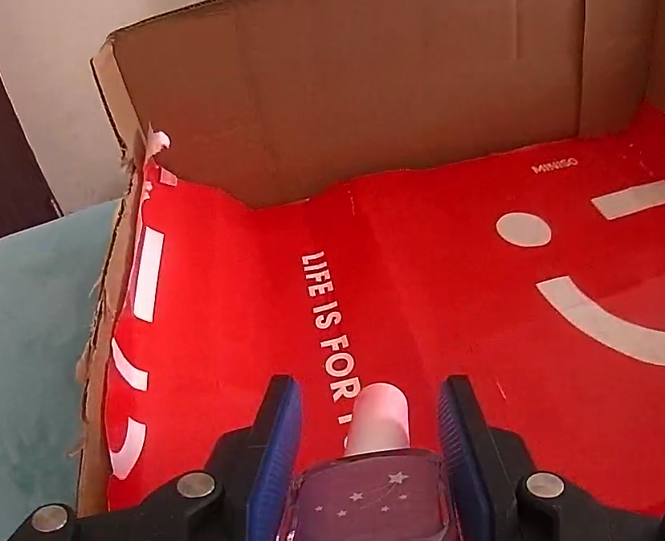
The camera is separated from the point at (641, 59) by 28.0 cm.
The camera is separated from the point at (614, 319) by 20.6 cm.
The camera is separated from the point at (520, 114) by 30.1 cm.
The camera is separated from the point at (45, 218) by 121.8 cm.
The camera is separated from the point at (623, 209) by 26.4 cm.
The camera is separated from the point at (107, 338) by 16.8 cm.
